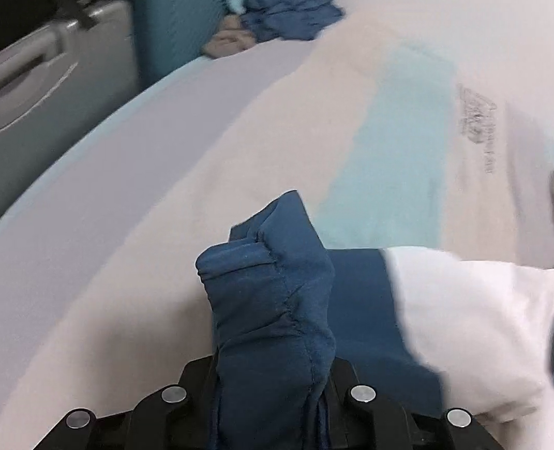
> How far does the surface at <186, 271> sit from the surface at <374, 194>?
A: 9.2 inches B: 4.3 inches
A
> How far is the surface at <371, 77> away from the surface at <49, 241>?
A: 22.9 inches B: 14.1 inches C: 37.0 inches
A
> Quick one: depth of the surface at <186, 271>?
A: 10.8 inches B: 23.7 inches
A
